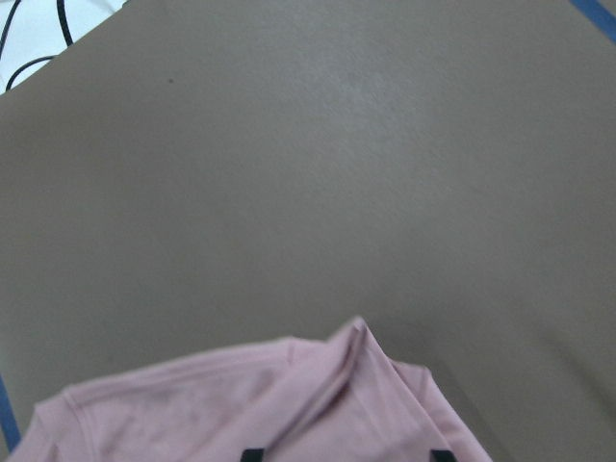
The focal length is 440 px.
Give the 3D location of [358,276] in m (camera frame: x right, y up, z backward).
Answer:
(0.025, -0.024, -0.230)

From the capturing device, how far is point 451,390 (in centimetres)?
20.7

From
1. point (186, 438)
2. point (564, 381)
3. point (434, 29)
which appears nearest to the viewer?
point (564, 381)

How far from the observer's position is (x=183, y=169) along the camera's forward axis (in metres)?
0.27

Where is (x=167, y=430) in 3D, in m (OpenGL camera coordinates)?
(-0.073, -0.104, -0.230)

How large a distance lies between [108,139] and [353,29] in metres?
0.17

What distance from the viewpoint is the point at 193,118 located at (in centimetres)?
27.7

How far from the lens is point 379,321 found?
22.2 cm

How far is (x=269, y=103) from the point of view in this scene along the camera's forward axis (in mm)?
268

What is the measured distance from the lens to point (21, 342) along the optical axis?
26.4cm

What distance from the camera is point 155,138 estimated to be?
279 mm

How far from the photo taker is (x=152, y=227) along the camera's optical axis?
0.26m

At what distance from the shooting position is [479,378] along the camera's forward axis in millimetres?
206

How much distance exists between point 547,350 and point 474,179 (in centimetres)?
8.9

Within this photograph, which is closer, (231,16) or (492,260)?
(492,260)

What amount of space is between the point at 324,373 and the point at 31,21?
497 mm

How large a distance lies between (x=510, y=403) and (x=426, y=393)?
0.04 m

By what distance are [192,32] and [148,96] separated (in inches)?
2.04

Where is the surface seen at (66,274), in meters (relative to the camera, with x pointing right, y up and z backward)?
(-0.146, -0.027, -0.268)

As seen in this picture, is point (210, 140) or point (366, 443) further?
point (210, 140)

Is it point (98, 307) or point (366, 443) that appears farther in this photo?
point (98, 307)

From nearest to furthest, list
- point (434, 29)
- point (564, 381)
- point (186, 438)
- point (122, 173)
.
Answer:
point (564, 381), point (186, 438), point (434, 29), point (122, 173)

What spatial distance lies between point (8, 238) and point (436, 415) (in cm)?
27.6
